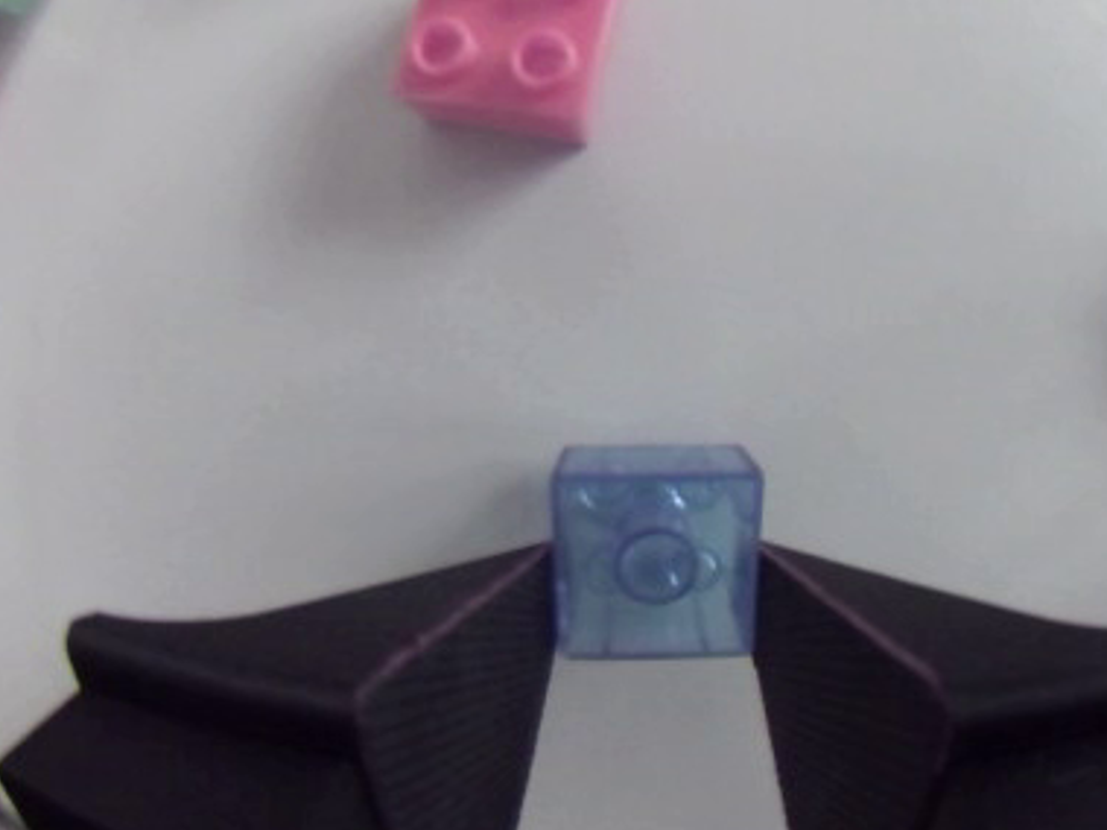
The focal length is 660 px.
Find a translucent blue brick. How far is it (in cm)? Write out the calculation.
Location: (658, 507)
Endpoints: (556, 550), (755, 550)
Size in pixels = 755 - 556 = 199 px
Physical size ≈ 2.9 cm
Depth = focal length * physical size / size in pixels = 660 * 2.9 / 199 = 9.6 cm
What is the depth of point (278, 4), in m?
0.10
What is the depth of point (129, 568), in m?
0.12
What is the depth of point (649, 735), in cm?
12.8
